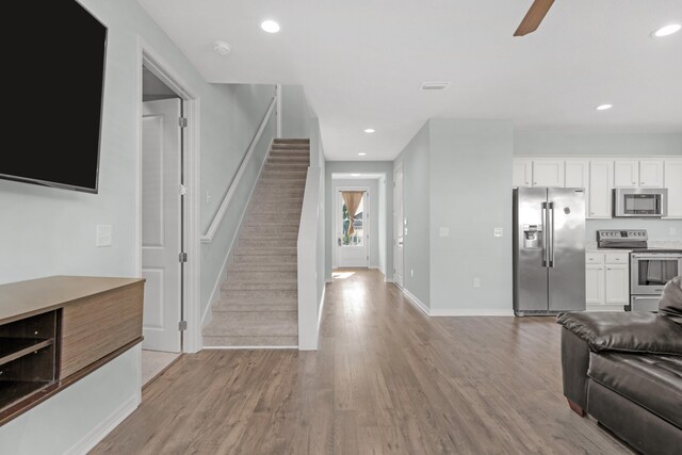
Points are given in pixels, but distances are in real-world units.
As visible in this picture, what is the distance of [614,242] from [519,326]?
7.08 ft

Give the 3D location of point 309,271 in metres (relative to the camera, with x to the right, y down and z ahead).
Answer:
(-0.29, 0.41, 3.16)

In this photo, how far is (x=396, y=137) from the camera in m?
5.42

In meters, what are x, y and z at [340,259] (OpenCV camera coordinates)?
(-0.02, 0.92, 9.73)

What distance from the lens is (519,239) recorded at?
14.5 ft

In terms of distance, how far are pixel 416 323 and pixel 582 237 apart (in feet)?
8.20

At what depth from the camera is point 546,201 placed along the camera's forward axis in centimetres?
443

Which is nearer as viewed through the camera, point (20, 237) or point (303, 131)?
point (20, 237)

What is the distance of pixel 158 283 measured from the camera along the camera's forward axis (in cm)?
301

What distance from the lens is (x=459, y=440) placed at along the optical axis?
1804 millimetres

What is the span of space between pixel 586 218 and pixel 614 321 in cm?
374

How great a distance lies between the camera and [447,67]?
3.03 m

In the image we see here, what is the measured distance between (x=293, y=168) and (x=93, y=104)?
375 centimetres

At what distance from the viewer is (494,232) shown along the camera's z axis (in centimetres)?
447

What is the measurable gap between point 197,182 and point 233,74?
41.9 inches

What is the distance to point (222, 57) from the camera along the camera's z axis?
2.83m

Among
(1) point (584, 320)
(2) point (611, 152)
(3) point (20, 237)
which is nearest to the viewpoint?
(3) point (20, 237)

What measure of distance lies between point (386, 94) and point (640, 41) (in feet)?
6.83

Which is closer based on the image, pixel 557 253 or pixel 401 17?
pixel 401 17

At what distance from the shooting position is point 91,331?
4.05ft

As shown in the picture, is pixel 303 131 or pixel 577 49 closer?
pixel 577 49

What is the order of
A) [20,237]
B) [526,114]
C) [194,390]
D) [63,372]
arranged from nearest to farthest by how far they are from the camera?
[63,372], [20,237], [194,390], [526,114]

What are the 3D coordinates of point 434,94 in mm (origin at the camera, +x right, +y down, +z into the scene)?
(993, -1419, 3619)
